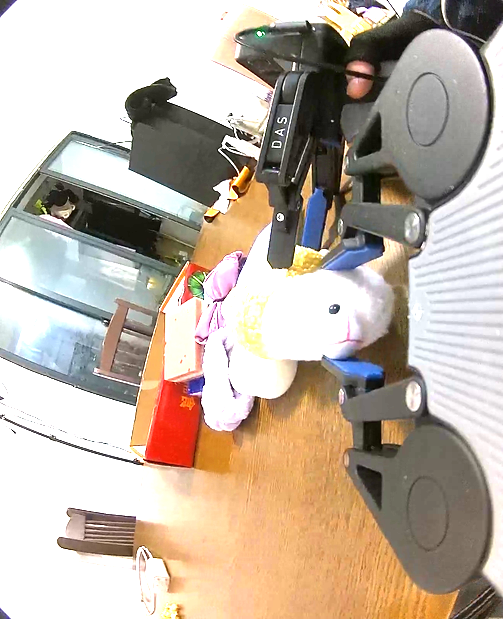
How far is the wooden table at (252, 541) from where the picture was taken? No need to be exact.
0.20 m
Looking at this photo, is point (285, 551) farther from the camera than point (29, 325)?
no
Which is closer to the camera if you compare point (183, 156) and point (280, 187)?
point (280, 187)
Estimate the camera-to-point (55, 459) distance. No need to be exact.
1.40 m
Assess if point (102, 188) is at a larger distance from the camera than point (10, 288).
yes
